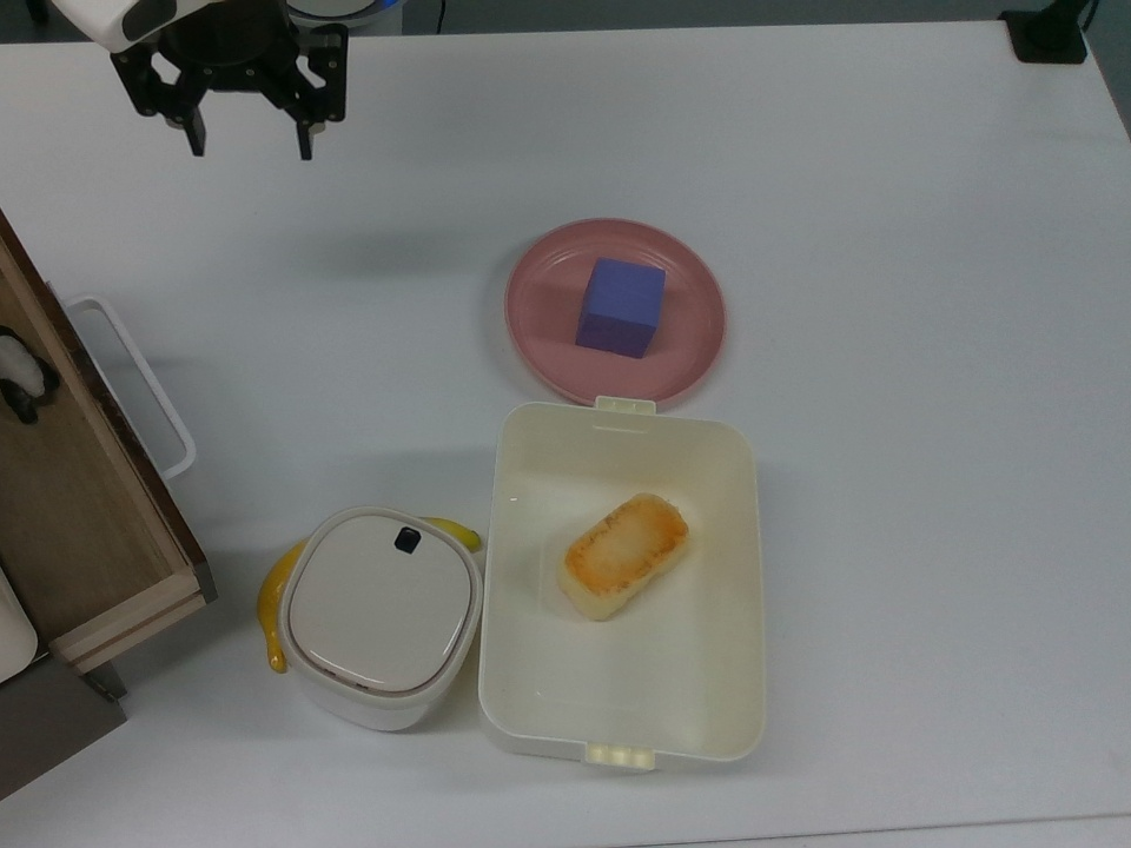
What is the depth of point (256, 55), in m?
0.592
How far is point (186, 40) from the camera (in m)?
0.576
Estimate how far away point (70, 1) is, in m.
0.511
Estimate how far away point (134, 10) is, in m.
0.510
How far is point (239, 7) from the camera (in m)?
0.555
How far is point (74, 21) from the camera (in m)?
0.515
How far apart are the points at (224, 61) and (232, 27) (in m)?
0.027
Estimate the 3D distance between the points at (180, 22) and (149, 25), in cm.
4.3
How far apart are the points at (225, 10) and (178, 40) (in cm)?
4.1
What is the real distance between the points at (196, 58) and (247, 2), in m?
0.050
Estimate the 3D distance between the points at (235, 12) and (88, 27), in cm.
8.3
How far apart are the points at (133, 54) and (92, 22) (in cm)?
12.3
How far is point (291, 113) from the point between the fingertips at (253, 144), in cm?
6.2
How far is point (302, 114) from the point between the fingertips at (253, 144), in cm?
6.5
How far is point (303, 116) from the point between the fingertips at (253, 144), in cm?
6.5
